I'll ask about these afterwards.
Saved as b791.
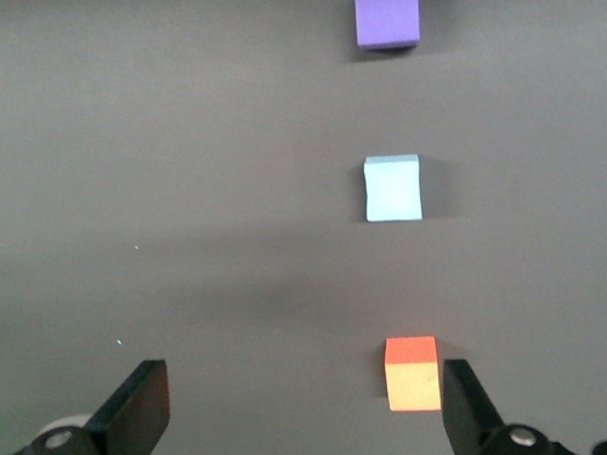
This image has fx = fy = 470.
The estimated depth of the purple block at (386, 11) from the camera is 44.6 cm.
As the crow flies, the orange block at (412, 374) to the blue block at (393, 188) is 22.1 cm.
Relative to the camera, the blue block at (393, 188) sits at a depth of 49.1 cm.
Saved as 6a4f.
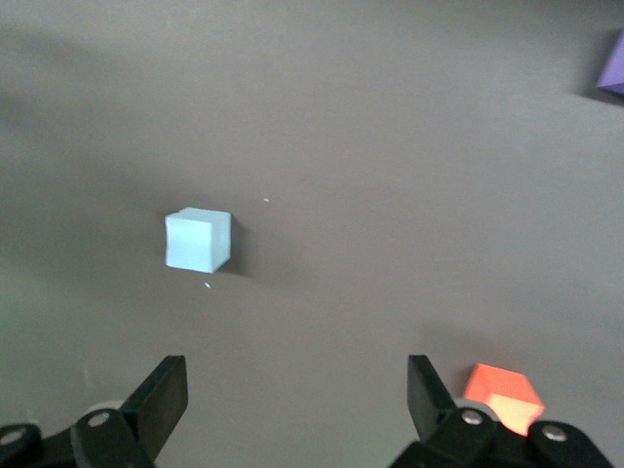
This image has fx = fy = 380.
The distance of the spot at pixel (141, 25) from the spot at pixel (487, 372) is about 60.2 cm.
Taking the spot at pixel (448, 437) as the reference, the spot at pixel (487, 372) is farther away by 38.7 cm.
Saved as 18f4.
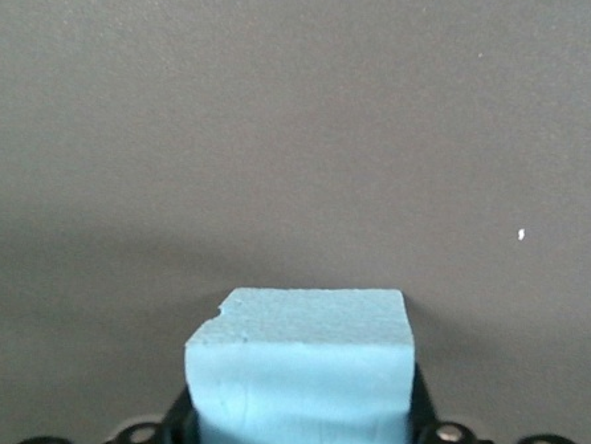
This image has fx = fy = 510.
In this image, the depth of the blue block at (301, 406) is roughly 12.9 cm.
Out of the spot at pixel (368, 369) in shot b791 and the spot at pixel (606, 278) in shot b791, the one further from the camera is the spot at pixel (368, 369) in shot b791.
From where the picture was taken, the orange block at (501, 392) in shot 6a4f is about 45.3 cm away.
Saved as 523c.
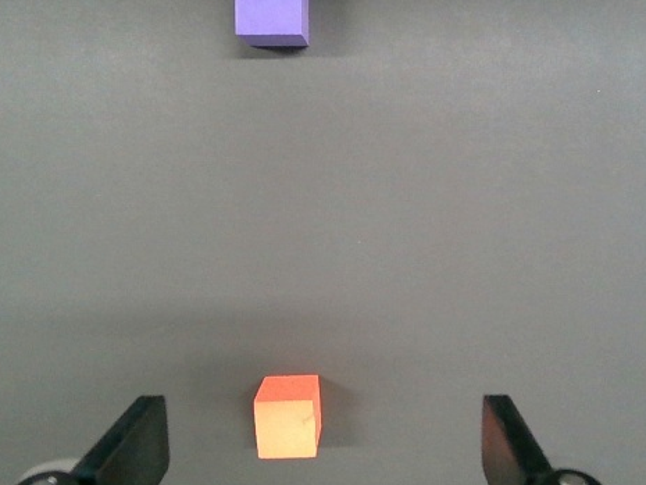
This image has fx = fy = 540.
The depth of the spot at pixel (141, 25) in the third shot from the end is 43.6 cm.
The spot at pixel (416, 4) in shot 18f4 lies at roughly 16.6 cm from the camera.
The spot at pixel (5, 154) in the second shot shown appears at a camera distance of 50.4 cm.
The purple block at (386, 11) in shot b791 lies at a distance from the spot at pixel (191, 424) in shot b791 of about 61.2 cm.
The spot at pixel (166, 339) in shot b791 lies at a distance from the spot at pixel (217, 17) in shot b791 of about 43.0 cm.
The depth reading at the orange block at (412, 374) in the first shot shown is 54.6 cm.
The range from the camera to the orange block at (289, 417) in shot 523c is 55.0 cm.
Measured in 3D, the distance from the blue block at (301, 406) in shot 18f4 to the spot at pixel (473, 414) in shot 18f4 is 8.3 cm.
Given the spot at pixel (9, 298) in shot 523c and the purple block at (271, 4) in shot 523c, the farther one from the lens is the spot at pixel (9, 298) in shot 523c.
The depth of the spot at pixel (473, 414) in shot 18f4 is 17.9 cm.
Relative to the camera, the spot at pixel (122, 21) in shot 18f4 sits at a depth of 18.0 cm.
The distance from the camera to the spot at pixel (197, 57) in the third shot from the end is 43.8 cm.
